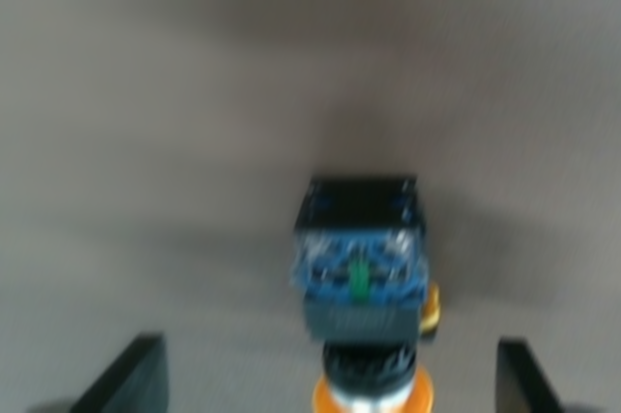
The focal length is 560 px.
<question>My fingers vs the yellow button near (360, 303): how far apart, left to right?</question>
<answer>To line the gripper up with the yellow button near (360, 303), it needs to move 0.7cm to the right.</answer>
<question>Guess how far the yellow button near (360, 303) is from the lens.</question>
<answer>Looking through the camera, the yellow button near (360, 303) is about 15.3cm away.</answer>
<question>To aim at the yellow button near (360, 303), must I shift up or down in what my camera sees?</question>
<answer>To face the yellow button near (360, 303) head-on, the arm should shift in its camera frame up.</answer>
